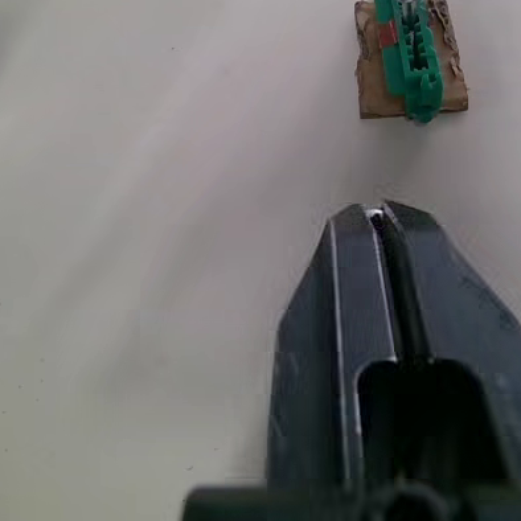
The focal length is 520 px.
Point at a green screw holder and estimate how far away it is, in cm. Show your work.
Location: (410, 61)
Endpoints: (381, 44), (431, 33)
Apparent span = √((431 - 381)² + (44 - 33)²) = 51 px
Physical span ≈ 1.3 cm
Distance = focal length · physical span / apparent span = 520 · 1.3 / 51 = 13.3 cm
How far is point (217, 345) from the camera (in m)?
0.103
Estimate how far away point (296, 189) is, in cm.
11.8
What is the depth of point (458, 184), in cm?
11.5
